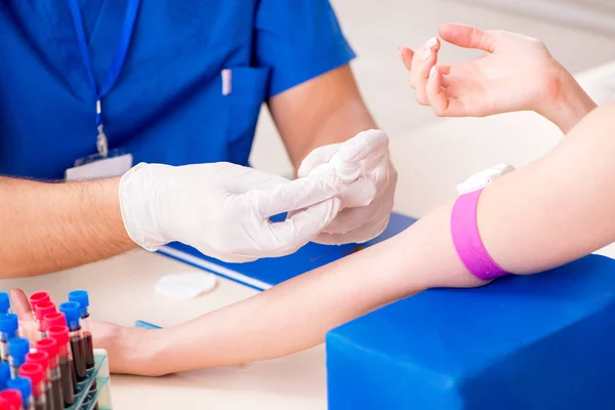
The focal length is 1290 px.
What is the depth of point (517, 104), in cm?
108.2
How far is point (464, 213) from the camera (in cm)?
92.0
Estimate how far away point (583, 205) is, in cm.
86.7
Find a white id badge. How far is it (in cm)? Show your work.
Pixel: (99, 167)
Edges: (66, 173), (131, 161)
Apparent size = sqrt((131 - 66)**2 + (173 - 161)**2) = 66 px
Physical size ~ 6.5 cm
Depth = focal length * physical size / apparent size = 1290 * 6.5 / 66 = 127.0 cm
